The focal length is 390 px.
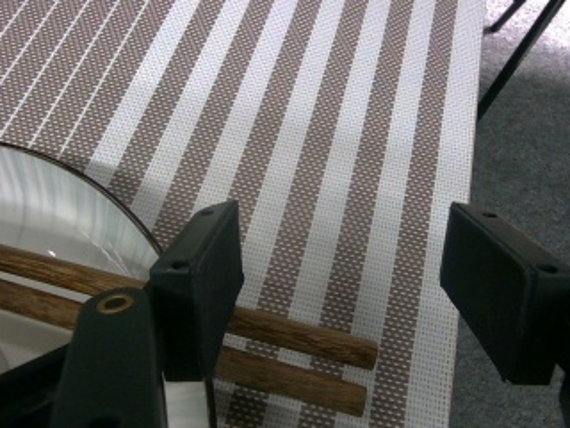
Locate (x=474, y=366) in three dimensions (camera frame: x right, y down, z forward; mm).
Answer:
(368, 296, 731)

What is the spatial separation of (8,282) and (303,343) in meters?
0.095

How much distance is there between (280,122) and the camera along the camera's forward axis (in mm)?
165

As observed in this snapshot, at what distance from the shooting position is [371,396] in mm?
127

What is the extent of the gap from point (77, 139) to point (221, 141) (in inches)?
2.24

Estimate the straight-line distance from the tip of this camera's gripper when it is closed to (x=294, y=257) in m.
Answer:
0.035

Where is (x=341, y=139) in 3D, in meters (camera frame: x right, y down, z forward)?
(0.024, -0.031, 0.163)

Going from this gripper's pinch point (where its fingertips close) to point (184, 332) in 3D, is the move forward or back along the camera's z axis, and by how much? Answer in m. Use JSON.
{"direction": "back", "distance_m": 0.040}

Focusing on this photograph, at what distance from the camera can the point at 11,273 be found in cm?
12.5

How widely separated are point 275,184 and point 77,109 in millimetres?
88

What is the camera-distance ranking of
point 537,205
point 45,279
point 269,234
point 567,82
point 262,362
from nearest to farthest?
1. point 262,362
2. point 45,279
3. point 269,234
4. point 537,205
5. point 567,82

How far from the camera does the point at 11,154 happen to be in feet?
0.398

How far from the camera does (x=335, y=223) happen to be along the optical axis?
149 millimetres

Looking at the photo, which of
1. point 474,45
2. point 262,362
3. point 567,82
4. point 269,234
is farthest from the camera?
point 567,82

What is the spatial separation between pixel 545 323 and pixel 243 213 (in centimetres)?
10.5

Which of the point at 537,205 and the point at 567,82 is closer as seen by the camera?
the point at 537,205

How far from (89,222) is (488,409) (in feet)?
2.666

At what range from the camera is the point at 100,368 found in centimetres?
5.4

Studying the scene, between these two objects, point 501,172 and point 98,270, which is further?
point 501,172

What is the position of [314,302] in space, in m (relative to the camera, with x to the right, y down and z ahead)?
(0.011, 0.031, 0.138)

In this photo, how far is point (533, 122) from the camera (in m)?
0.951

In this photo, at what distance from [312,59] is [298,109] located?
1.13 inches

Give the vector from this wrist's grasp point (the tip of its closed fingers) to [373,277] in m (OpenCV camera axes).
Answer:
(0.018, 0.017, 0.030)

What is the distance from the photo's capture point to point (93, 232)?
0.407 feet

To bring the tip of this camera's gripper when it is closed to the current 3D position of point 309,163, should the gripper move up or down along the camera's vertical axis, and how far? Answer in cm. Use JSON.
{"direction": "up", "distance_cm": 2.7}

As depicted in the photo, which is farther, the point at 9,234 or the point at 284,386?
the point at 9,234

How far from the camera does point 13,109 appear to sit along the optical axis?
162 mm
